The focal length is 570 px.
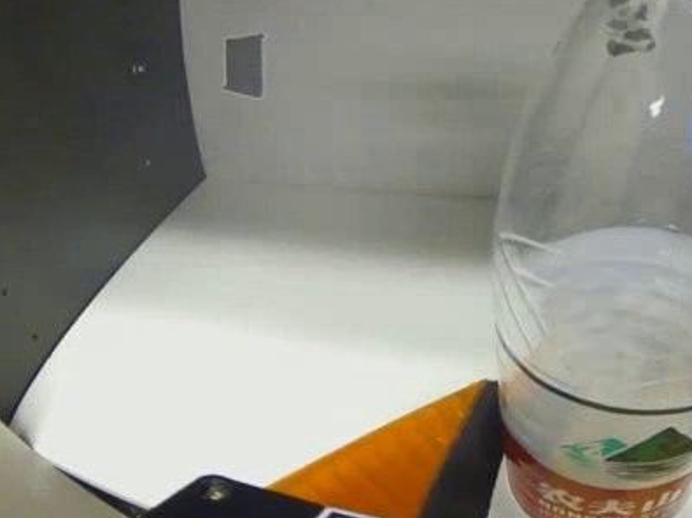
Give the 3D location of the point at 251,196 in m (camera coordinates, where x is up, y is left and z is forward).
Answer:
(0.045, 0.068, 0.396)

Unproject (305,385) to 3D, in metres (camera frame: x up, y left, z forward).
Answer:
(-0.065, 0.023, 0.253)

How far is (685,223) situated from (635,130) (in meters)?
0.02

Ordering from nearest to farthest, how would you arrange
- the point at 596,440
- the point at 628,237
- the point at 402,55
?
the point at 628,237 < the point at 596,440 < the point at 402,55

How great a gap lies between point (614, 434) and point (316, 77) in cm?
30.7

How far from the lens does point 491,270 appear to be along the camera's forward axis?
30.2 cm

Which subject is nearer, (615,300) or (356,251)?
(615,300)

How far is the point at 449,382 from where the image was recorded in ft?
0.80

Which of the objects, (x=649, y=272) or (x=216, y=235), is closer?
(x=649, y=272)

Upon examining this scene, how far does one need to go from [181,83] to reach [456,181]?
207 mm

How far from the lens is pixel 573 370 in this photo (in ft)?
0.30

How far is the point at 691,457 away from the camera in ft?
0.32

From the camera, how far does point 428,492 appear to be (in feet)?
0.35

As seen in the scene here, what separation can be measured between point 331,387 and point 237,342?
2.29 inches

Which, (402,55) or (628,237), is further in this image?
(402,55)

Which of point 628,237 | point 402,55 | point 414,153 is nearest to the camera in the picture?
point 628,237

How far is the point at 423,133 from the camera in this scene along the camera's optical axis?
34.5 centimetres

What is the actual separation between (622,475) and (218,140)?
0.36 m

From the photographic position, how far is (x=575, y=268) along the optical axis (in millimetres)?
83

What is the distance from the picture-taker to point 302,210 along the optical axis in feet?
1.23

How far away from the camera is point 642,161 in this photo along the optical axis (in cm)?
7.0

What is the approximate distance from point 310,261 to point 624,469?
0.24 meters

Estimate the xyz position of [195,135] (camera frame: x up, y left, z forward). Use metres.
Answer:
(0.091, 0.116, 0.399)
